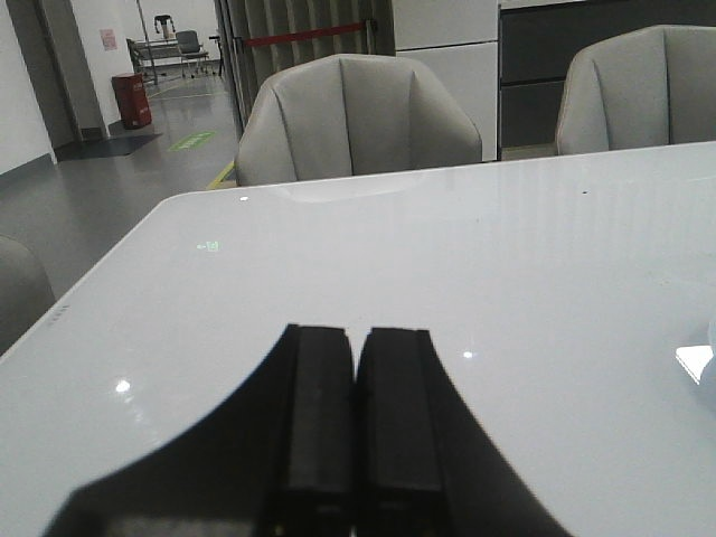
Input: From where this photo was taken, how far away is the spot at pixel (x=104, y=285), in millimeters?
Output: Roughly 616 mm
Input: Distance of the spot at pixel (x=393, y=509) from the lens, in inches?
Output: Roughly 2.8 in
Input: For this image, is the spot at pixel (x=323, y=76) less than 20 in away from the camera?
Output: No
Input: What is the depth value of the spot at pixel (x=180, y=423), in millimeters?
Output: Roughly 391 mm
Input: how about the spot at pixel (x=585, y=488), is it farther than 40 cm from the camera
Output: No
